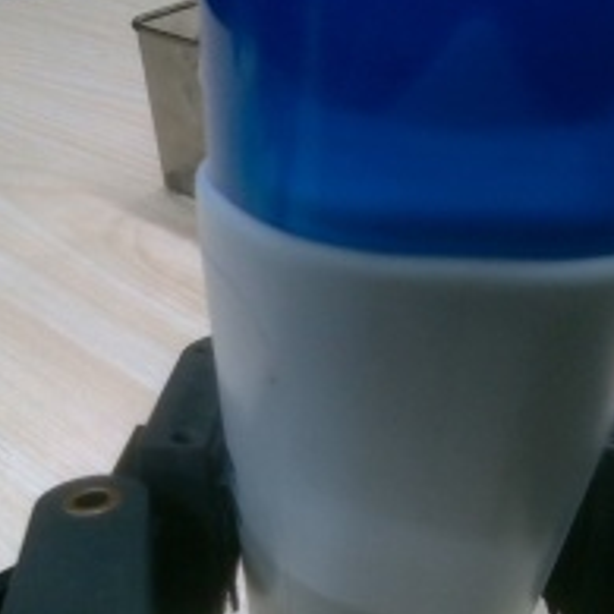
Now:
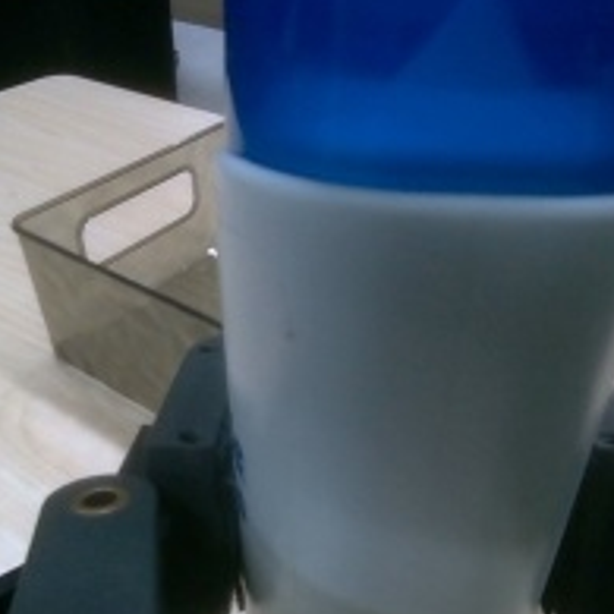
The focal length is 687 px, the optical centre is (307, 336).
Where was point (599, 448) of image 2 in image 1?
on the gripper
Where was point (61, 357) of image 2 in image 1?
[172, 188]
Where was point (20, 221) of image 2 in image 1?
[141, 22]
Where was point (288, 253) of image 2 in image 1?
moved
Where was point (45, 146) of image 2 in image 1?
[132, 17]
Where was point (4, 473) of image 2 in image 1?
[124, 286]
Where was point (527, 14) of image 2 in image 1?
on the gripper
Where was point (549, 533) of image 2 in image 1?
on the gripper
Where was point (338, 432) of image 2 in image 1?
moved
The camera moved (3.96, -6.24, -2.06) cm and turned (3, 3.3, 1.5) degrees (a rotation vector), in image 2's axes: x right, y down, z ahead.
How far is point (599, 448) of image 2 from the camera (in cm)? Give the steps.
Match in image 1: it moves with the camera, so can't triangulate
Depth ≈ 7.5 cm
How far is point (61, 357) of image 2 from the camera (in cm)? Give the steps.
Match in image 1: (172, 188)
Lens distortion: small
Corrected for the turn = (172, 188) rotated by (-3, -3.3, -1.5) degrees = (129, 228)
Shift in y = 228 − 357 = -129 px
Pixels from centre = 228 − 336 = -108 px
Depth = (focal length × move down − pixels from centre × move ahead) ÷ shift = (687 × (-6.24) − (-108) × (-2.06)) ÷ (-129) = (-4286.88 − 222.48) ÷ (-129) = -4509.36 ÷ (-129) = 35.0 cm
